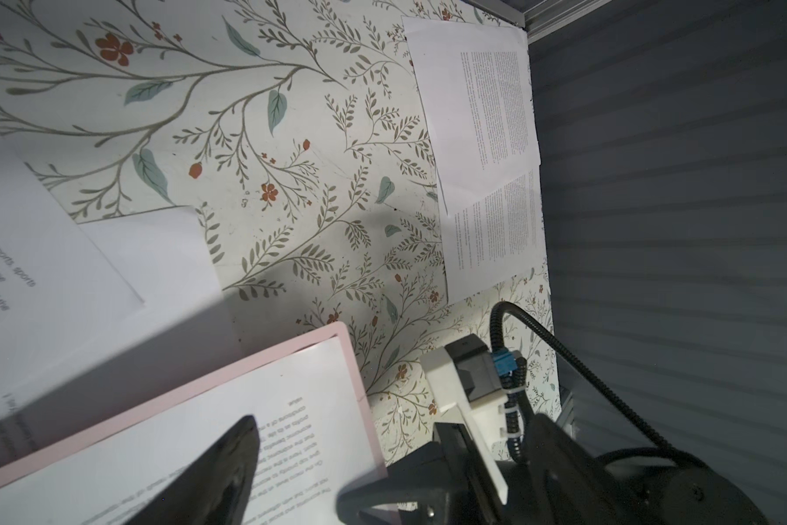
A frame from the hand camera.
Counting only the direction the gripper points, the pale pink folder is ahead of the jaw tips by 3 cm.
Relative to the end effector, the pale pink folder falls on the left.
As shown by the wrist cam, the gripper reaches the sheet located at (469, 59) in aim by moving up.
